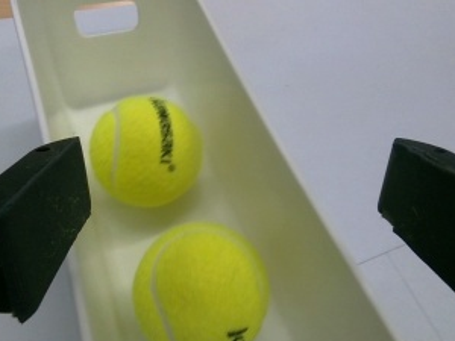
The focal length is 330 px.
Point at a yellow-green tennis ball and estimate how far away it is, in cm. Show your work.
Location: (200, 288)
Edge pixels: (134, 293), (267, 293)
Size in pixels = 267 - 134 = 133 px
Physical size ≈ 6.2 cm
Distance = focal length × physical size / size in pixels = 330 × 6.2 / 133 = 15.4 cm
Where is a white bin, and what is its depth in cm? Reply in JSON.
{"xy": [161, 59], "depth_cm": 25.0}
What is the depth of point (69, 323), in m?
0.188
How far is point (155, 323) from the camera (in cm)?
14.6
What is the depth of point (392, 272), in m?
0.224
